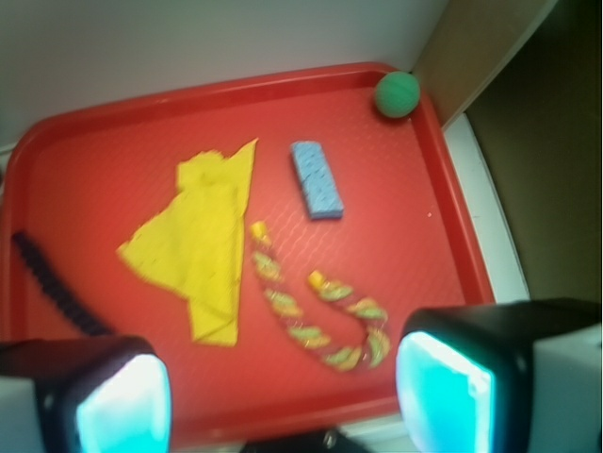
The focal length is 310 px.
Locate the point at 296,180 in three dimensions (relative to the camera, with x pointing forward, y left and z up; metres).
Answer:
(0.278, -0.009, 0.045)

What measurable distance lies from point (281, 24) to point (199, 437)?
324 millimetres

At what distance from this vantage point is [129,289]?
0.255 m

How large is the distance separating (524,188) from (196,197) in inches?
11.08

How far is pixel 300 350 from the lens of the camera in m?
0.244

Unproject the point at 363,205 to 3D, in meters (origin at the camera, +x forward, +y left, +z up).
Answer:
(0.275, -0.068, 0.023)

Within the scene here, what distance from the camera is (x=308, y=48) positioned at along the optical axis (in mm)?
271

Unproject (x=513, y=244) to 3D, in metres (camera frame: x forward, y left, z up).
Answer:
(0.278, -0.212, -0.013)

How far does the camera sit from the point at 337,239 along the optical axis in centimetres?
26.6

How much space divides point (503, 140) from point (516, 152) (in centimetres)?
1.8

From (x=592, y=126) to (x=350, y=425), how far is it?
0.272 metres

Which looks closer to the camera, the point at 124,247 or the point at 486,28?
the point at 486,28

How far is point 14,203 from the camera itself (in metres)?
0.268

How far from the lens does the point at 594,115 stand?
0.587ft

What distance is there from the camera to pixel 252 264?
0.847 ft

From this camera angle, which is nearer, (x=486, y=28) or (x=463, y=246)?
(x=486, y=28)

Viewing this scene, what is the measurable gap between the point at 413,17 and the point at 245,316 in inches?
11.29

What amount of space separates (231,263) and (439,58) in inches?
10.07

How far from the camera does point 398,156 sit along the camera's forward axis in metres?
0.288

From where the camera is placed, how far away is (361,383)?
0.786ft
